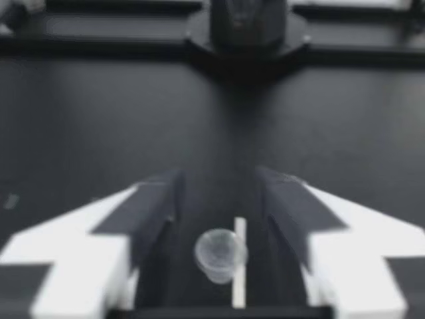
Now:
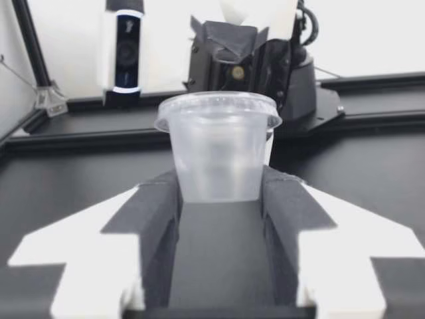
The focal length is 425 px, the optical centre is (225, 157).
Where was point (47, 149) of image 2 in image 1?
[33, 50]
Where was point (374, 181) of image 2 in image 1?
[324, 111]
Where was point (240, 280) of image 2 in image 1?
[210, 185]
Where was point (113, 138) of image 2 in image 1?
[97, 45]
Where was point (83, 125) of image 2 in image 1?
[65, 25]
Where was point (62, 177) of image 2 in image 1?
[52, 81]
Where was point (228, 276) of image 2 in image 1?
[200, 181]
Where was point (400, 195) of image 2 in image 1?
[342, 125]
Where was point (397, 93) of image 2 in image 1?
[359, 24]
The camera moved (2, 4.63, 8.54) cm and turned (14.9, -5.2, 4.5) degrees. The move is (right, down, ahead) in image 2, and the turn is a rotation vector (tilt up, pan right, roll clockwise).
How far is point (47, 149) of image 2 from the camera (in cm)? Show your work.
Same point in image 1: (33, 50)
Lens distortion: small
Corrected for the turn = (33, 50) rotated by (-14.9, 5.2, -4.5) degrees = (79, 177)
Disparity in x = 79 − 47 = 32 px
Pixels from centre = 79 − 225 = -146 px
Depth = (focal length × move right − pixels from centre × move ahead) ÷ disparity = (425 × 2 − (-146) × 8.54) ÷ 32 = (850 − (-1246.84)) ÷ 32 = 2096.84 ÷ 32 = 65.5 cm
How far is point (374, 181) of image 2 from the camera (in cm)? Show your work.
Same point in image 1: (324, 111)
Lens distortion: small
Corrected for the turn = (324, 111) rotated by (-14.9, 5.2, -4.5) degrees = (367, 213)
Disparity in y = 213 − 181 = 32 px
Pixels from centre = 213 − 157 = 56 px
Depth = (focal length × move down − pixels from centre × move ahead) ÷ disparity = (425 × 4.63 − 56 × 8.54) ÷ 32 = (1967.75 − 478.24) ÷ 32 = 1489.51 ÷ 32 = 46.5 cm
